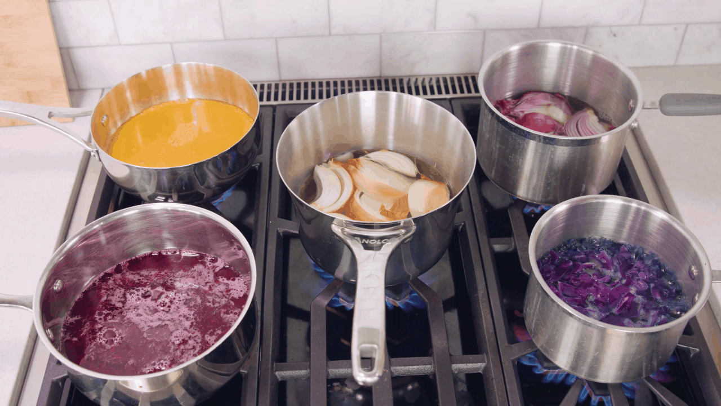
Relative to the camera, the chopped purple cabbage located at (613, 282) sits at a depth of 0.737 metres.
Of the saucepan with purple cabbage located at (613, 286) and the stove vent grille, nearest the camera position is the saucepan with purple cabbage.
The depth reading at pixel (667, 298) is 0.728 metres.
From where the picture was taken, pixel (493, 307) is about 0.761 metres away.
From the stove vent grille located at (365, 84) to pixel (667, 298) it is 0.455 metres.
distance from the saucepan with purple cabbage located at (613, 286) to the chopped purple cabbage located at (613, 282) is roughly 0.007 metres
